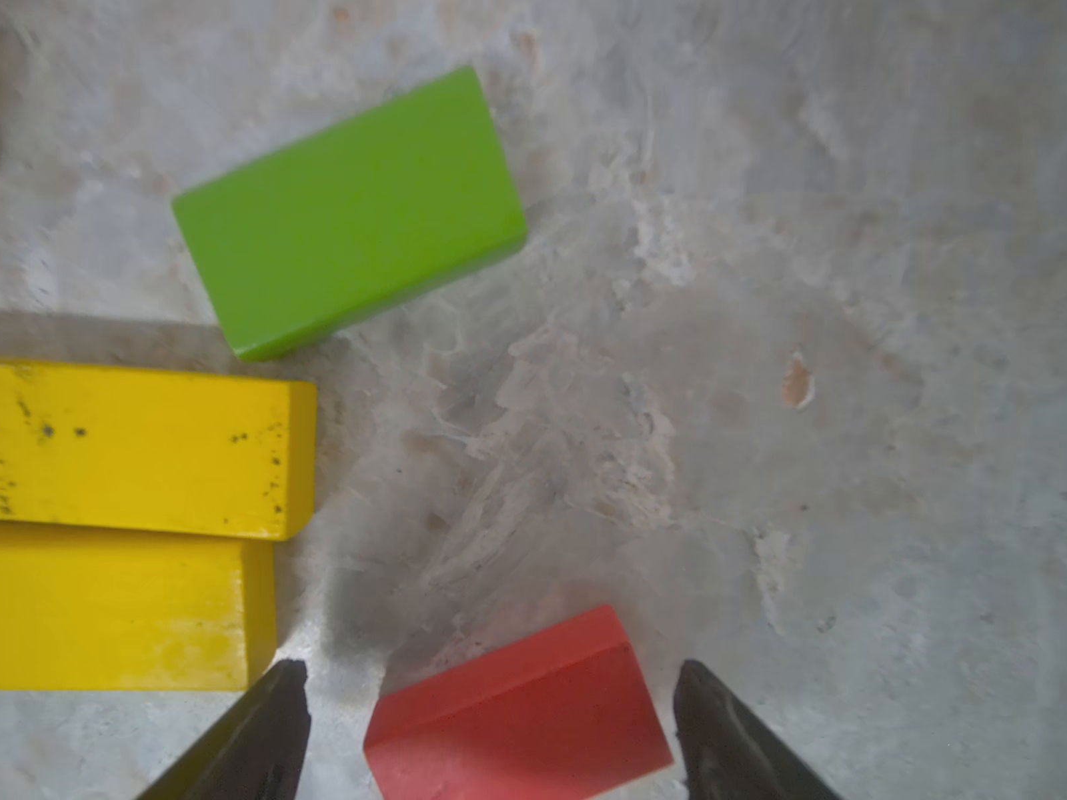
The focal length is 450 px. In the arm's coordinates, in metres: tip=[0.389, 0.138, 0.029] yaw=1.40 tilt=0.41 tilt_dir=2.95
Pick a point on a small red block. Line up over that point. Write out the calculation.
Small red block: at (519, 713)
Where the gripper would land: (487, 674)
Offset right in the picture ≈ 0.007 m
Offset up in the picture ≈ -0.006 m
Picture right, in the arm's axes = (cos(yaw), sin(yaw)) = (cos(1.40), sin(1.40)) = (0.170, 0.985)
Picture up, in the arm's axes = (-sin(yaw), cos(yaw)) = (-0.985, 0.170)
Move = offset right × picture right + offset up × picture up = 0.007 × (0.170, 0.985) + (-0.006) × (-0.985, 0.170) = (0.007, 0.006) m
Goal = tip + move = (0.389, 0.138) + (0.007, 0.006) = (0.396, 0.144) m
Length of the move = √(0.007² + 0.006²) = 0.009 m
Lined up to begin with (within 0.02 m)? 0.009 < 0.02, so yes
